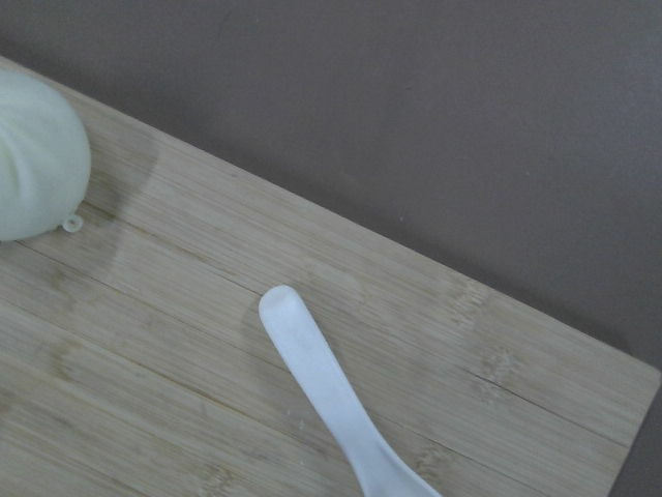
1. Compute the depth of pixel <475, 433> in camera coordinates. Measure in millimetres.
191 mm
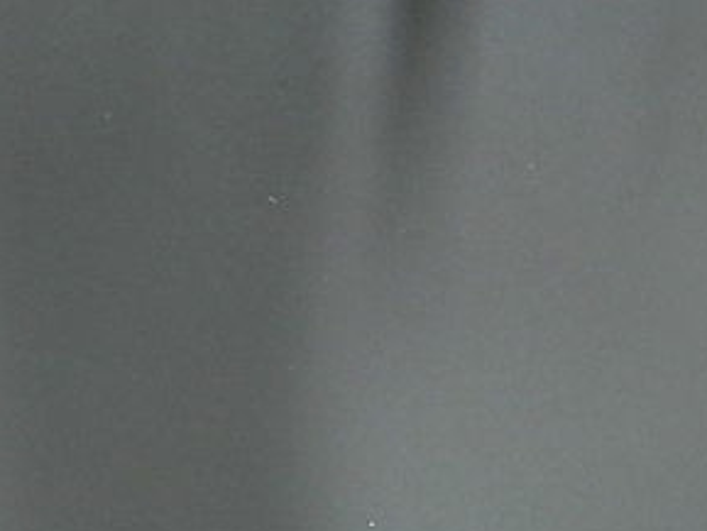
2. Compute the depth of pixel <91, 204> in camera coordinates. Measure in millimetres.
341 mm
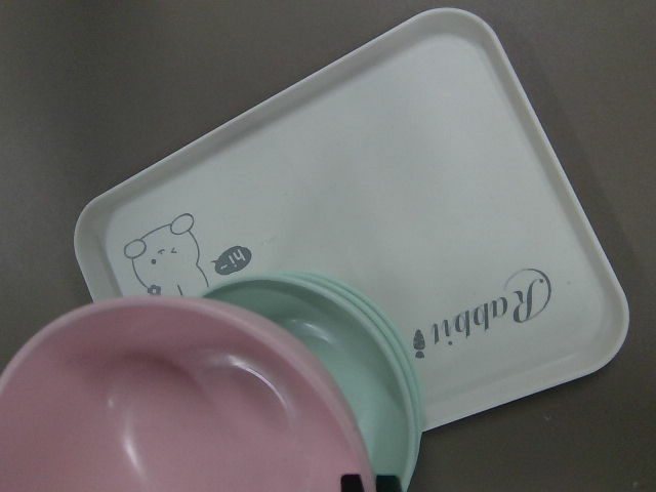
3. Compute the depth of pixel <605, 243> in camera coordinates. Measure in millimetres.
261 mm
